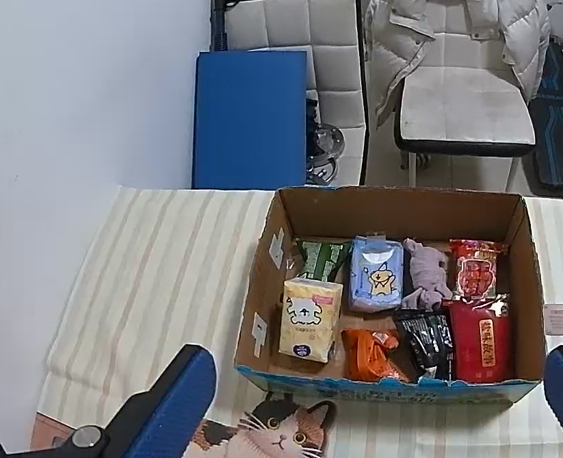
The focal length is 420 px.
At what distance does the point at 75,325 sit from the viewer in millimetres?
641

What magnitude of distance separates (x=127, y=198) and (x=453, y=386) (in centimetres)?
67.1

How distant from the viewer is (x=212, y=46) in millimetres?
1084

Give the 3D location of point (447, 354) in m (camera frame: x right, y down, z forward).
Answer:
(0.198, 0.156, 0.463)

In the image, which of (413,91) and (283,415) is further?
(413,91)

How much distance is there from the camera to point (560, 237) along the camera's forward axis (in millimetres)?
535

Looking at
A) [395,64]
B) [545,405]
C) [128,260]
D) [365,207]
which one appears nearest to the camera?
[545,405]

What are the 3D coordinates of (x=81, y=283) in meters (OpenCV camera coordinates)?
(-0.367, 0.097, 0.691)

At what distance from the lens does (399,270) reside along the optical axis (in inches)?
21.45

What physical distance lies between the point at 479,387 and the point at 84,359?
574 mm

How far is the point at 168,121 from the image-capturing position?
3.125 feet

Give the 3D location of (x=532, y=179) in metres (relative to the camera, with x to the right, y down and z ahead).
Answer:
(0.947, -0.191, 1.368)

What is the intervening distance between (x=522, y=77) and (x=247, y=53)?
34.72 inches

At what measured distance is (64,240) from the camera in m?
0.666

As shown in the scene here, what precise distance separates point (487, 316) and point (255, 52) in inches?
34.33

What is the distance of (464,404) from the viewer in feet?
1.462

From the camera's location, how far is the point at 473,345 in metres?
0.453

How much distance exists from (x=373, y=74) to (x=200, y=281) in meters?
1.078

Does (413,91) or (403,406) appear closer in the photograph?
(403,406)

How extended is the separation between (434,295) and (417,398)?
0.137m

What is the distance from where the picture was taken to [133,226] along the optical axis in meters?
0.741

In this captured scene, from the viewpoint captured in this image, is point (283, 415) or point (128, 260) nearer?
point (283, 415)

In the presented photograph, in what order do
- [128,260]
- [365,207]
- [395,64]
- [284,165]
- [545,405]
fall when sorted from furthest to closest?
[395,64], [284,165], [128,260], [365,207], [545,405]
